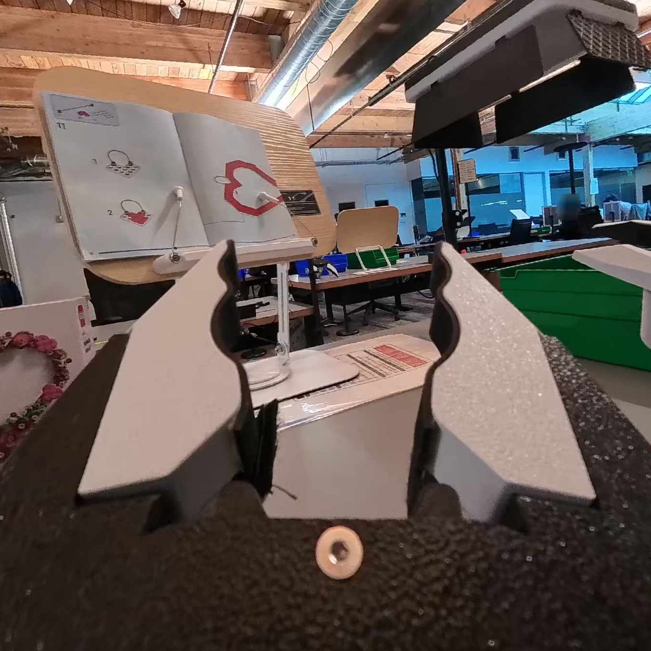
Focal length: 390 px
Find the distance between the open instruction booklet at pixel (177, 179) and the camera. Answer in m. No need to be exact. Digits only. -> 0.42
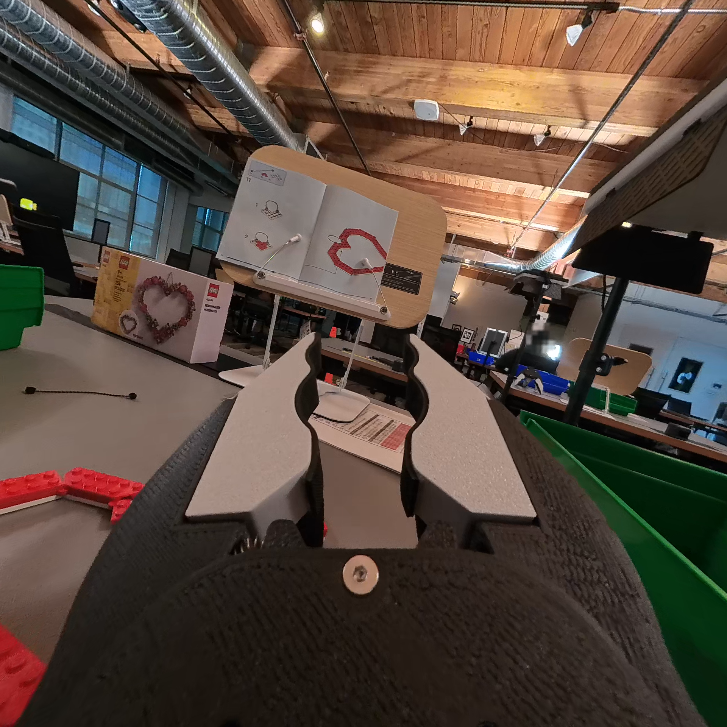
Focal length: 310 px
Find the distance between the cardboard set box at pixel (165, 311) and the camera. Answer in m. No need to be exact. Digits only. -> 0.50
